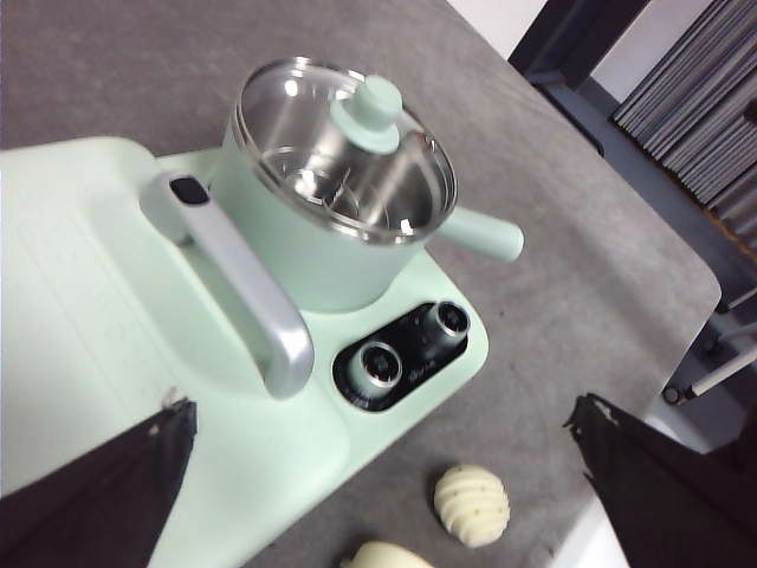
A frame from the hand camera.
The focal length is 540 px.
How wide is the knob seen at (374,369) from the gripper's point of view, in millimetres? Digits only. 36
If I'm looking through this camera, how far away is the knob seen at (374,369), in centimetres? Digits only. 35.0
